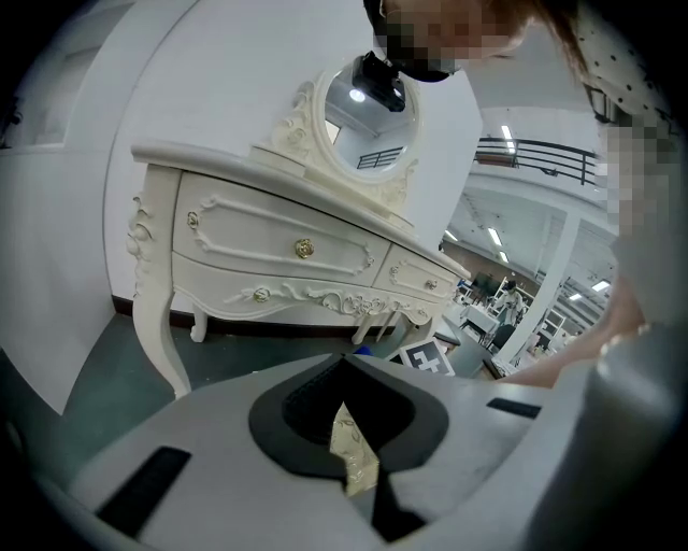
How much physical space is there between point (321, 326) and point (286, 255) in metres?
0.792

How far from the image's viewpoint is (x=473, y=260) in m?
5.273

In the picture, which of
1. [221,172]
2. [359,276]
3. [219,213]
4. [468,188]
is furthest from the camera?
[468,188]

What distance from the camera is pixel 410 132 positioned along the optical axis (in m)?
0.625

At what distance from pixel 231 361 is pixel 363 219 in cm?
81.1

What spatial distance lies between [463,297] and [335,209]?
7.017 metres

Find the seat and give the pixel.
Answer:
(352, 451)

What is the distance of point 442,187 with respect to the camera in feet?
2.829

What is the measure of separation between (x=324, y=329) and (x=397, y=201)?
831mm

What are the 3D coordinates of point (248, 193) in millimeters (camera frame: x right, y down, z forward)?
(-120, -103, 178)

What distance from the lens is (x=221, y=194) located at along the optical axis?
0.164 meters

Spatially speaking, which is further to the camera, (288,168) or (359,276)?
(288,168)

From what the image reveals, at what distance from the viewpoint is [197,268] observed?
192 mm

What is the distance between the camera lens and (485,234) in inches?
159.46

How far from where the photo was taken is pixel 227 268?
208 mm

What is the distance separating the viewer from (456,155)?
80.6 cm

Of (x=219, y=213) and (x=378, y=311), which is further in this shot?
(x=378, y=311)

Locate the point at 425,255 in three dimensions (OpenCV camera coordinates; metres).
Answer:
(0.216, -0.048, 0.401)
